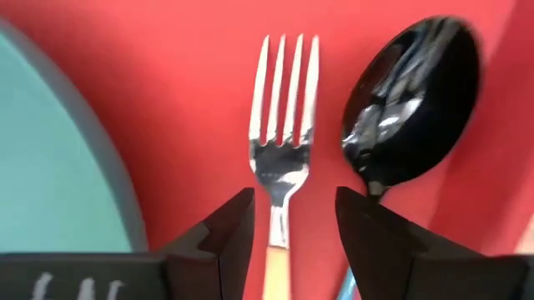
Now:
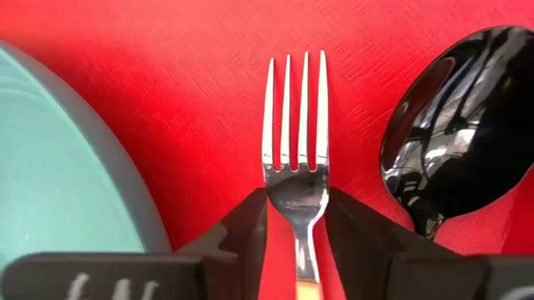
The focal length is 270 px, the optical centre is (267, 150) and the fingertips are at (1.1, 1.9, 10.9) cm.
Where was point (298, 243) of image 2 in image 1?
[274, 213]
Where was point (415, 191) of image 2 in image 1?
[369, 158]
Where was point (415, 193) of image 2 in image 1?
[369, 160]
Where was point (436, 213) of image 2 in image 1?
[386, 179]
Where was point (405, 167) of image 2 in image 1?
[363, 135]
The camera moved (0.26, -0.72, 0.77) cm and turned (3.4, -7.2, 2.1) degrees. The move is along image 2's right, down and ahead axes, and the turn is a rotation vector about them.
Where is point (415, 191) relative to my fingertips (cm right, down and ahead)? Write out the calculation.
Same point in image 1: (369, 158)
Lens distortion: small
Corrected for the turn = (369, 158) rotated by (-3.4, 7.2, -2.1) degrees = (411, 170)
Parallax in y = 170 - 191 = -21 px
Pixels from centre = 170 - 150 = 20 px
Depth = (focal length * move down - pixels from centre * move ahead) / parallax = (270 * (-0.72) - 20 * 0.77) / (-21) = (-194.4 - 15.4) / (-21) = -209.8 / (-21) = 10.0 cm
Right of the camera = (x - centre x) * depth / focal length = (415 - 267) * 10.0 / 270 = 5.5 cm
Down from the camera = (y - centre y) * depth / focal length = (191 - 150) * 10.0 / 270 = 1.5 cm
From the fingertips = (right, down, depth) - fingertips = (5.5, 1.5, 10.0) - (1.1, 1.9, 10.9) = (4.4, -0.4, -0.9) cm
Between the fingers? maybe
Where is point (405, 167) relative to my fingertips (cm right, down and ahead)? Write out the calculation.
Same point in image 1: (363, 135)
Lens distortion: small
Corrected for the turn = (363, 135) rotated by (-3.4, 7.2, -2.1) degrees = (403, 146)
Parallax in y = 146 - 167 = -21 px
Pixels from centre = 146 - 150 = -4 px
Depth = (focal length * move down - pixels from centre * move ahead) / parallax = (270 * (-0.72) - (-4) * 0.77) / (-21) = (-194.4 - (-3.08)) / (-21) = -191.32 / (-21) = 9.1 cm
Right of the camera = (x - centre x) * depth / focal length = (405 - 267) * 9.1 / 270 = 4.7 cm
Down from the camera = (y - centre y) * depth / focal length = (167 - 150) * 9.1 / 270 = 0.6 cm
From the fingertips = (right, down, depth) - fingertips = (4.7, 0.6, 9.1) - (1.1, 1.9, 10.9) = (3.6, -1.3, -1.8) cm
Between the fingers? no
